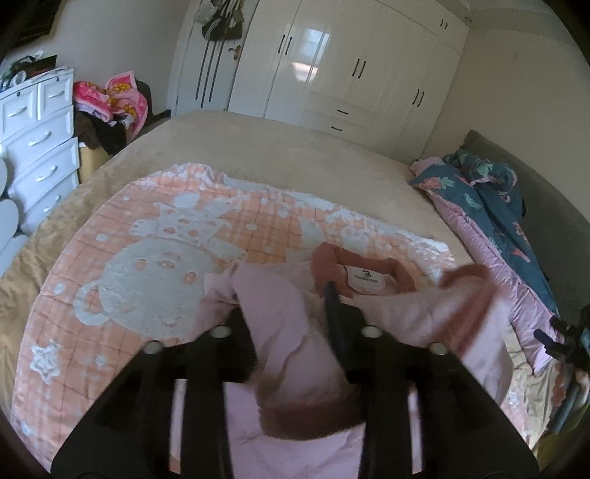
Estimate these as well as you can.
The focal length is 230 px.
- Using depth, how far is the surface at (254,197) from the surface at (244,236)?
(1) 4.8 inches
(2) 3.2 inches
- 1
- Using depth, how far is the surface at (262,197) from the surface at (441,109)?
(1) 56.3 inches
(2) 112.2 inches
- 2
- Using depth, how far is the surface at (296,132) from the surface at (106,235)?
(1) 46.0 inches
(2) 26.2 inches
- 1
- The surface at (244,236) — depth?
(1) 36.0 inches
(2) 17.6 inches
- 2
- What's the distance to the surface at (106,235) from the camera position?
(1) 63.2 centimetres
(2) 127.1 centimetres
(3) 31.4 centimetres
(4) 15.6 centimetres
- 3
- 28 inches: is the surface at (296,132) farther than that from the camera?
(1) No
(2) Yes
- 2
